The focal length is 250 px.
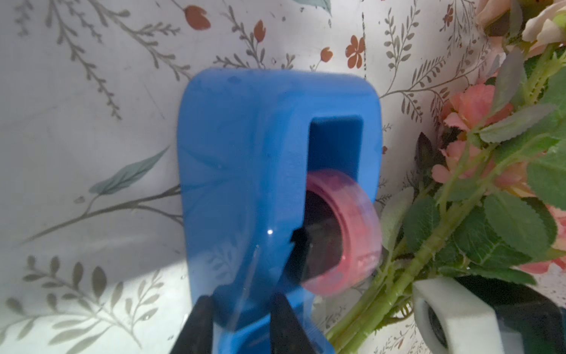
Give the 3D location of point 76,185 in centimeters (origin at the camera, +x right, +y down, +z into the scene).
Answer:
(-6.4, 0.2, 7.0)

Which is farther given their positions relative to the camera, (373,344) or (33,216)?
(373,344)

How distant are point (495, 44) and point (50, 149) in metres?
0.33

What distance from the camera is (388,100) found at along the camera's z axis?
16.8cm

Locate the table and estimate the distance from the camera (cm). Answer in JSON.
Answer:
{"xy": [39, 95], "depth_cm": 6.0}

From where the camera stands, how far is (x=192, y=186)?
8.6 centimetres

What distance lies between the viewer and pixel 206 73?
0.08 meters

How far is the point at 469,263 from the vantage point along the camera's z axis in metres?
0.16

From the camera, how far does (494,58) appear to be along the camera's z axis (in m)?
0.26

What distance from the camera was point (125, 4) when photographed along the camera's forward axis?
0.07 metres

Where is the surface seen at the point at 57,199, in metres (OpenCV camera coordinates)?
(-0.068, 0.006, 0.068)

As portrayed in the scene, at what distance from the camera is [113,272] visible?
83 millimetres

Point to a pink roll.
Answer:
(346, 229)

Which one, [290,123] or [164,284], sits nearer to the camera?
[290,123]

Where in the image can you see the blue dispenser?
(243, 173)

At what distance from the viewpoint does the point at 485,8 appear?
21.3 cm

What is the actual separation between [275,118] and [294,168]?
0.01 meters

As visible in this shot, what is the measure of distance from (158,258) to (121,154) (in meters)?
0.04

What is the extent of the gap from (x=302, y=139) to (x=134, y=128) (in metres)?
0.06

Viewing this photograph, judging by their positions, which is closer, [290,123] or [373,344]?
[290,123]
